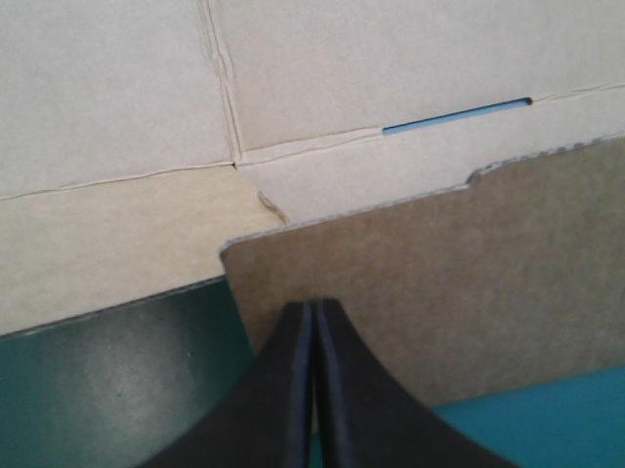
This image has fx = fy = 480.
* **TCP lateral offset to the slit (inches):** 3.4 right
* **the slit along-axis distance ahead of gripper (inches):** 3.8
